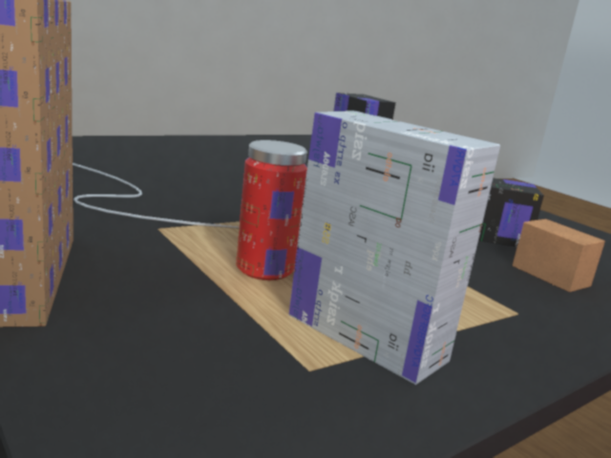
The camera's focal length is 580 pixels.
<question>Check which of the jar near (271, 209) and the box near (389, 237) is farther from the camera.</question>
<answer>the jar</answer>
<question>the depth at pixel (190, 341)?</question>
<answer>roughly 507 millimetres</answer>
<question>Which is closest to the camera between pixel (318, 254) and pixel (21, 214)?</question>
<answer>pixel (21, 214)</answer>
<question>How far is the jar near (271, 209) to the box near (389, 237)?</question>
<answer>roughly 174 millimetres</answer>
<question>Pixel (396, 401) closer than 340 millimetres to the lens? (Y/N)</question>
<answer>N</answer>
